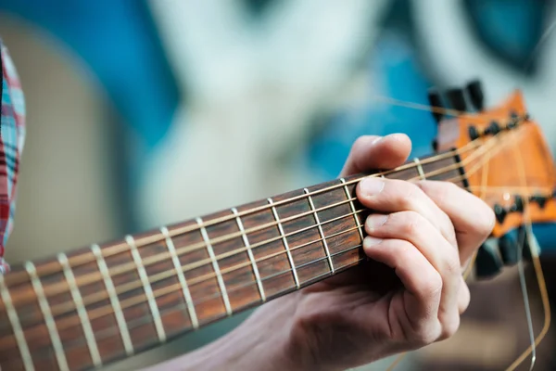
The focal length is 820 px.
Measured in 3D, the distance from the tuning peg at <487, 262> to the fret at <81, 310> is 12.3 in.
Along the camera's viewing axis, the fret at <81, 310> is 14.2 in out.
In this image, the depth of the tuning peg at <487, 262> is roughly 22.4 in.
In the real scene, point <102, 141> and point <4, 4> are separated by 5.8 in, point to point.
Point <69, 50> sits 28.9 in from the camera.
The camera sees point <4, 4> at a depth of 27.3 in.
